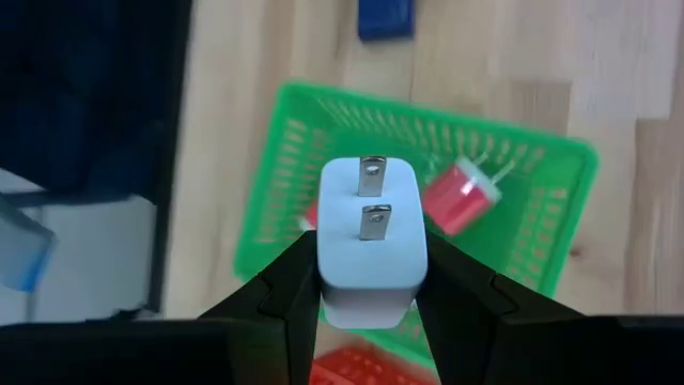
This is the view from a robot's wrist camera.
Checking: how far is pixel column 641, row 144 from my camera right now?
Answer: About 17.9 centimetres.
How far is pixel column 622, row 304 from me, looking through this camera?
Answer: About 18.2 centimetres.
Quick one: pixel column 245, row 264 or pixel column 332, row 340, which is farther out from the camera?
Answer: Pixel column 332, row 340.
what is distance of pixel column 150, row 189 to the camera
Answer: About 29.9 centimetres.
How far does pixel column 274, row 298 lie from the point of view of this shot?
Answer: About 6.6 centimetres.
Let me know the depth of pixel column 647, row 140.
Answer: About 17.8 centimetres.
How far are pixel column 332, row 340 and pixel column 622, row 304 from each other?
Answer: About 16.6 centimetres.
